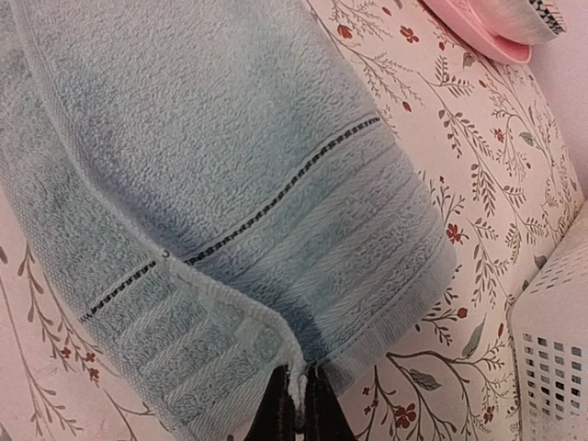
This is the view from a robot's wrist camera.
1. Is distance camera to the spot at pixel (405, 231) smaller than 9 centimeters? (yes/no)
No
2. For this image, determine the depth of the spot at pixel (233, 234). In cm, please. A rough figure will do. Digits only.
11
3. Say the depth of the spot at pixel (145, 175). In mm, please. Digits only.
105
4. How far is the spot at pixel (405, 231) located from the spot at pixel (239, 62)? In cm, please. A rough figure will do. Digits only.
10
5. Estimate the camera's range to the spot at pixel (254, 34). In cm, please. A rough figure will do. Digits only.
12
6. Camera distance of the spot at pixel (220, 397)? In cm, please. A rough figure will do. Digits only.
10
